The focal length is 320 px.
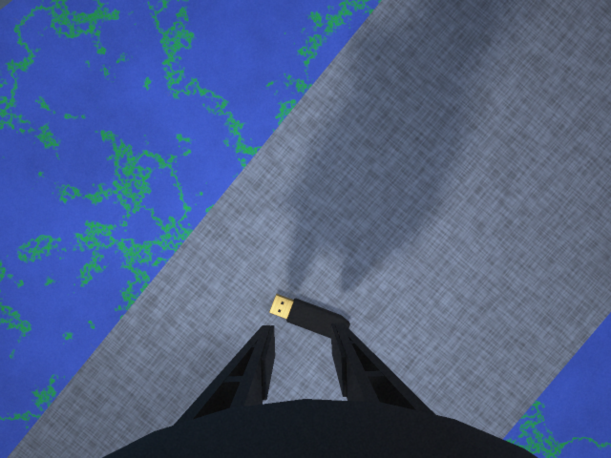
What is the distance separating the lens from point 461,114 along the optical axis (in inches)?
7.98

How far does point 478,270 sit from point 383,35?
16.3 cm

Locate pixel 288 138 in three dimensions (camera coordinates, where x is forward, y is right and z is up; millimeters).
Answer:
(202, -11, 57)

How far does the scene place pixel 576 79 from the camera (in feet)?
0.666

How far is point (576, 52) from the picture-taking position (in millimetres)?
202

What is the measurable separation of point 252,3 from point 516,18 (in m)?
0.168

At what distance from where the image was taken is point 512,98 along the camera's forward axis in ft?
0.665

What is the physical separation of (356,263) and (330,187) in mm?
52

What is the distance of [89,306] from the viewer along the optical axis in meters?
0.204

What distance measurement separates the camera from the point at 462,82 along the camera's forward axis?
0.663ft

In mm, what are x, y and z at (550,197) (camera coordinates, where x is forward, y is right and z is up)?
(205, 159, 21)

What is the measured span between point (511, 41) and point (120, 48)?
247 millimetres

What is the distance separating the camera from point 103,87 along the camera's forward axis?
199 mm

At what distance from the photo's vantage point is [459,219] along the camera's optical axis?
20.5 centimetres

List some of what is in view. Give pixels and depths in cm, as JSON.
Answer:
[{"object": "plug", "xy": [306, 315], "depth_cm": 19.6}]
